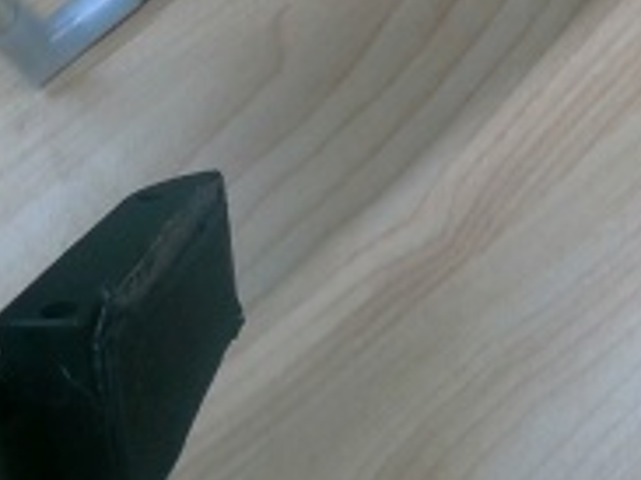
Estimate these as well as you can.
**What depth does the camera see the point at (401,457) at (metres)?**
0.183 m from the camera.

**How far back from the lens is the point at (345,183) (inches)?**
7.8 in, roughly.

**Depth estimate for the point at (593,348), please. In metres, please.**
I'd estimate 0.184 m.

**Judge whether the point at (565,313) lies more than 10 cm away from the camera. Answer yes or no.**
yes

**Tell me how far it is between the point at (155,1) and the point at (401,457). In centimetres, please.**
My estimate is 13.6 cm.

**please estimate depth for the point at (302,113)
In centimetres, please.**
Roughly 20.4 cm.

